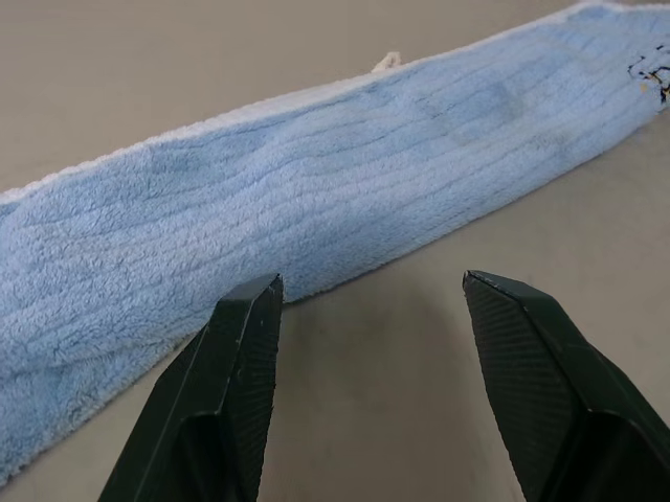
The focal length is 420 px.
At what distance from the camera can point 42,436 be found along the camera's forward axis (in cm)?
10.3

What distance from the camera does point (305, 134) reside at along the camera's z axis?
143 mm

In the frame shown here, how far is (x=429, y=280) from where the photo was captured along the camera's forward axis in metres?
0.143

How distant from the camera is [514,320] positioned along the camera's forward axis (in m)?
0.078

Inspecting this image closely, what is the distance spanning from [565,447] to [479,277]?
42 millimetres

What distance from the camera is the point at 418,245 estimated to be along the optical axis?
0.146 m

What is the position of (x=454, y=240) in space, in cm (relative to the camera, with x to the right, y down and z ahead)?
(4.4, -0.5, 15.3)

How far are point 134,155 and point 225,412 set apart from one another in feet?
0.307

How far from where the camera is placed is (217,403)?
6.1 centimetres

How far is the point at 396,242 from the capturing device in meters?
0.142

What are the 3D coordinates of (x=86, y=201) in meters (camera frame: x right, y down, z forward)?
(-0.071, -0.015, 0.117)

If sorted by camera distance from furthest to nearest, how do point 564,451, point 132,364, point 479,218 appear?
point 479,218, point 132,364, point 564,451

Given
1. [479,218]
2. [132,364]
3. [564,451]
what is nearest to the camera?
[564,451]

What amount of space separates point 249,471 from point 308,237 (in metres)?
0.071

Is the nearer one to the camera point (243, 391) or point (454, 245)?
point (243, 391)

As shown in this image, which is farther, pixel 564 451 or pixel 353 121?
pixel 353 121

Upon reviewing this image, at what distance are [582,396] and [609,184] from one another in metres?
0.149

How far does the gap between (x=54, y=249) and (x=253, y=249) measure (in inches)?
2.06

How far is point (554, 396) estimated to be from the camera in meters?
0.065

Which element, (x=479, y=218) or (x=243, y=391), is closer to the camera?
(x=243, y=391)

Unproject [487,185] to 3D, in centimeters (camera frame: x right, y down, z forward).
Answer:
(5.7, -2.5, 15.3)

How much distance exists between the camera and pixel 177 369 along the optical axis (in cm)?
6.7

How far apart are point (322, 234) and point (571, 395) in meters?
0.082
